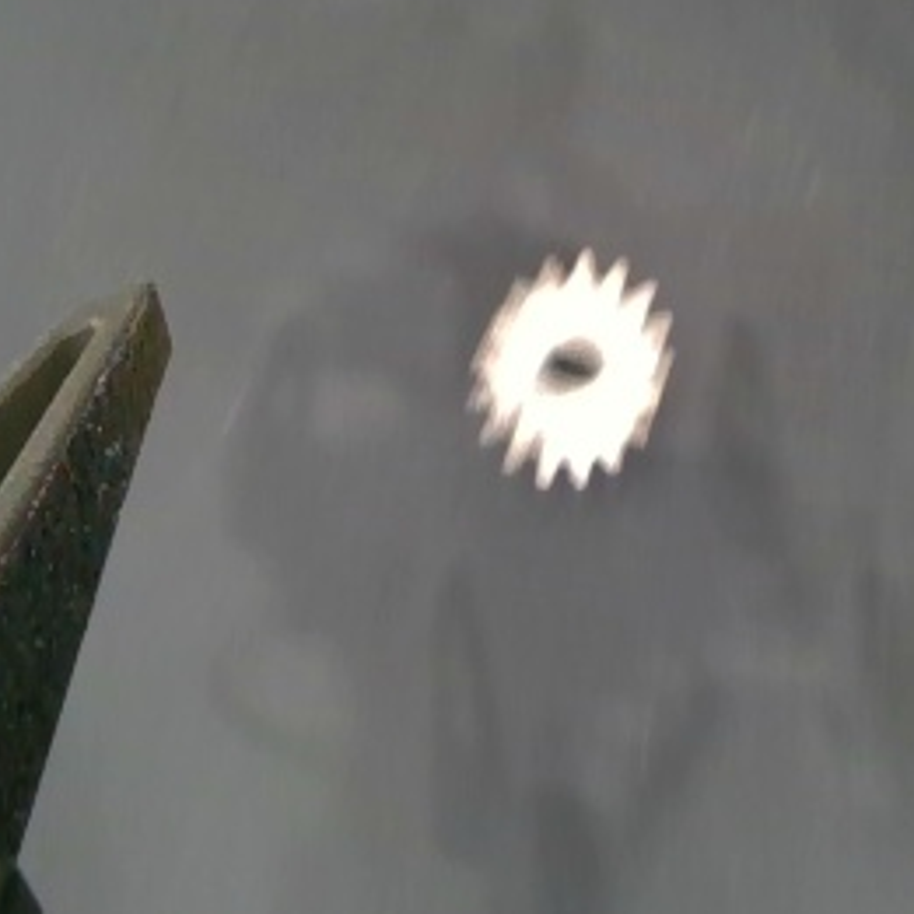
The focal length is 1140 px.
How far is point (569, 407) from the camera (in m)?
0.258
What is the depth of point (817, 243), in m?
0.285
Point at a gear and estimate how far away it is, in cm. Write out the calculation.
Pixel: (569, 365)
Endpoints: (483, 341), (656, 399)
Size in pixels = √((656 - 483)² + (399 - 341)²) = 182 px
True size ≈ 4.2 cm
Distance = focal length · true size / size in pixels = 1140 · 4.2 / 182 = 26.3 cm
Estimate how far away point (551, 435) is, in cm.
25.9
